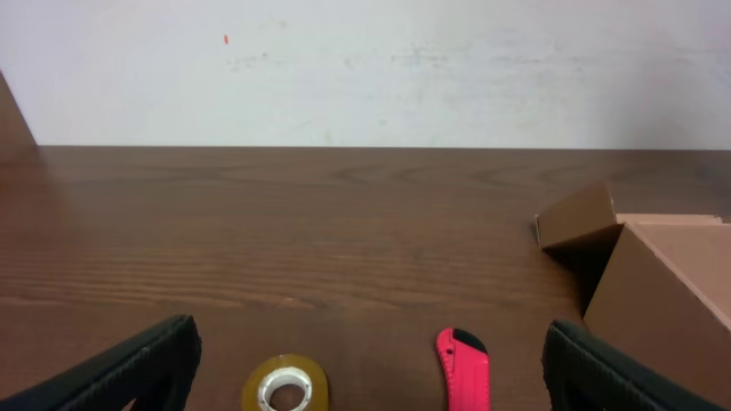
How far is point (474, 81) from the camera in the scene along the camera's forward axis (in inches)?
21.22

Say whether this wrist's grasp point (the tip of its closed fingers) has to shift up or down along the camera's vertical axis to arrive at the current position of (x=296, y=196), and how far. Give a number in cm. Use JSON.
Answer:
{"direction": "up", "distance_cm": 4.6}

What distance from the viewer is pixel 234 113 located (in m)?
0.57

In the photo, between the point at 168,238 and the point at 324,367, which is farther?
the point at 168,238

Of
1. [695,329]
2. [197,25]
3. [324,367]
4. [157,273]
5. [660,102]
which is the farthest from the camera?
[660,102]

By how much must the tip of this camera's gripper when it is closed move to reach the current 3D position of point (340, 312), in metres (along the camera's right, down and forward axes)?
(-0.023, 0.056, 0.221)

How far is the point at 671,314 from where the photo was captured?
209 millimetres

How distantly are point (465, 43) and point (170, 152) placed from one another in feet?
1.57

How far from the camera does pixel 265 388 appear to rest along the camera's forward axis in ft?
0.78

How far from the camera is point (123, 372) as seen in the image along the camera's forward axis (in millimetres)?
69

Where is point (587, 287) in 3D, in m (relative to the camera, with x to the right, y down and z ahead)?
(0.203, 0.075, 0.342)

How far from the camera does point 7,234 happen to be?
40.5cm

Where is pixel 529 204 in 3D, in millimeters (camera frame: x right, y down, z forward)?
(200, -2, 463)

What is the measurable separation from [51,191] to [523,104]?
2.197 feet

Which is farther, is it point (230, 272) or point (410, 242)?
point (410, 242)

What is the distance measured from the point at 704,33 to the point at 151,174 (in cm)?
79.4

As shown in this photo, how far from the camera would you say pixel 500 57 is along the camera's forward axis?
0.52 meters

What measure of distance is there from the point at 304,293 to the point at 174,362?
25.1 centimetres

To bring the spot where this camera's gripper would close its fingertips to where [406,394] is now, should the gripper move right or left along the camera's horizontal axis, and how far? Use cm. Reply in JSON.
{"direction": "right", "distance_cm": 2.6}

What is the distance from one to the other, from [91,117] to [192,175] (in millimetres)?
216

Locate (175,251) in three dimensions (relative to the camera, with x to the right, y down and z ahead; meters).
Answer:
(-0.200, 0.047, 0.381)

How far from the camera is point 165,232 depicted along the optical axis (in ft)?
1.35

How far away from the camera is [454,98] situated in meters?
0.55

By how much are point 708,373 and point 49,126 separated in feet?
2.68

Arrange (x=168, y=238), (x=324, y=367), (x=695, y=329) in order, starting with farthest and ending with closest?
(x=168, y=238)
(x=324, y=367)
(x=695, y=329)

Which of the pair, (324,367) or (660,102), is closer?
(324,367)

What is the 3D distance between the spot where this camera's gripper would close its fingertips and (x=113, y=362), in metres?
0.05
